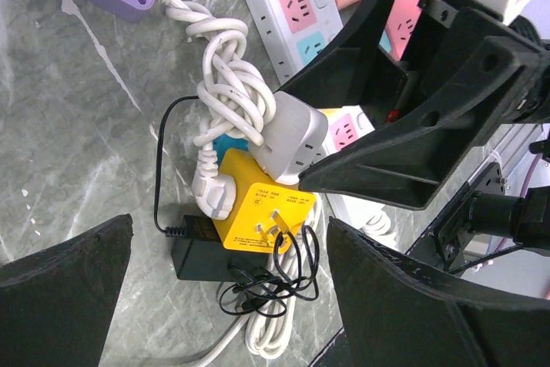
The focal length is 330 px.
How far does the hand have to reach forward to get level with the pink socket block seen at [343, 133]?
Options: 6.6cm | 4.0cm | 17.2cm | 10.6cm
17.2cm
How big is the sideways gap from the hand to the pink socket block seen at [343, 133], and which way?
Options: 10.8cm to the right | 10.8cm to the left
10.8cm to the right
